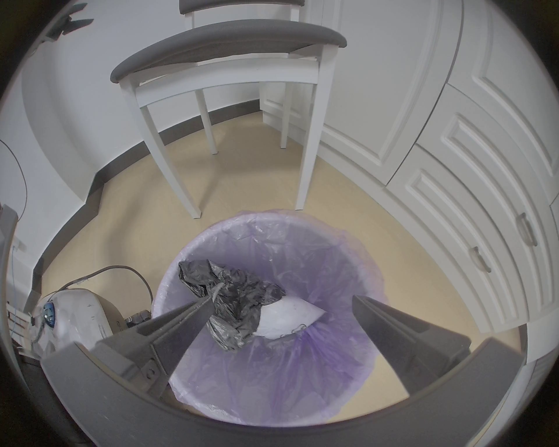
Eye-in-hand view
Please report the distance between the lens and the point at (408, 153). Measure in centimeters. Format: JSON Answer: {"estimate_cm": 32.1}
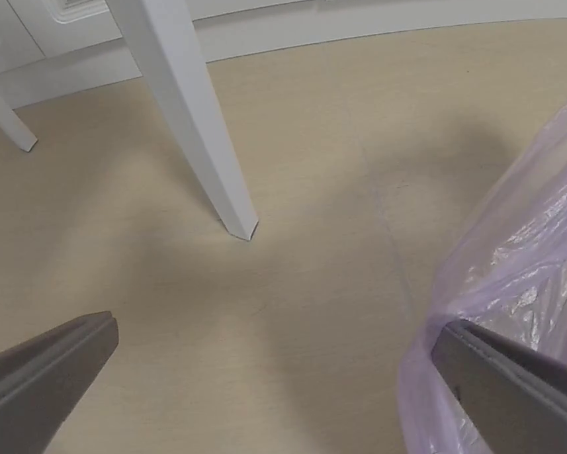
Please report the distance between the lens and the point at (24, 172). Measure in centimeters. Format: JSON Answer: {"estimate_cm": 41.9}
